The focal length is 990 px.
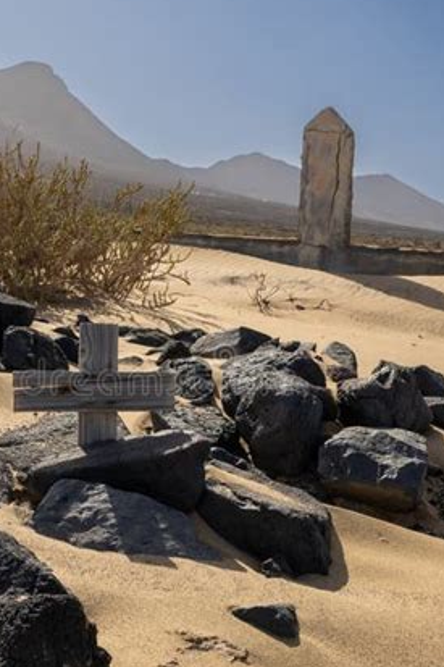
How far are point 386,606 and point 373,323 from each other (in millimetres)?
7307

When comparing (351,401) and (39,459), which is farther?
(351,401)

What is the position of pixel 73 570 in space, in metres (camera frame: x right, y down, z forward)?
(-0.52, 0.82, 3.38)

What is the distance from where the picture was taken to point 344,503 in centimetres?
503

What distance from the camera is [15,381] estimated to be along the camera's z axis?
13.9 feet

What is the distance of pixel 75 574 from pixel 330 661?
35.6 inches

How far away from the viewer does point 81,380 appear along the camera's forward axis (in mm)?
4287

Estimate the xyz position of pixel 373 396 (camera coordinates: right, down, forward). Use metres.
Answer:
(0.90, 0.37, 5.89)

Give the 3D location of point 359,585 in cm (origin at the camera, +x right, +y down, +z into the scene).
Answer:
(55, 101, 395)

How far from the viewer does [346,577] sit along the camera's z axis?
13.2 ft

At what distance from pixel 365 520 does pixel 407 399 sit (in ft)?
5.09

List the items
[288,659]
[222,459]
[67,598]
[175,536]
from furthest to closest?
[222,459]
[175,536]
[288,659]
[67,598]

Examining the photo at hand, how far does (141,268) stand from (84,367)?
5.14 m

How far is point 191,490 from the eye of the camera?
414 centimetres

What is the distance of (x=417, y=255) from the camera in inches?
562

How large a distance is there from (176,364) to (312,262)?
7.98m

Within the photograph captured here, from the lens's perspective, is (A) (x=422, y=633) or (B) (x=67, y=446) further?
(B) (x=67, y=446)

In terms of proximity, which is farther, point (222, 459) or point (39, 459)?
point (222, 459)

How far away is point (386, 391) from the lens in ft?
19.5

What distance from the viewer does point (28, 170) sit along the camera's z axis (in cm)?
847

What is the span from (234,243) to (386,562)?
1086cm

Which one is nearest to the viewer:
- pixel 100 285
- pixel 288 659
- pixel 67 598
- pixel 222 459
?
pixel 67 598

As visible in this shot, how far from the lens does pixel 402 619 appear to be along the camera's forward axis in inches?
142
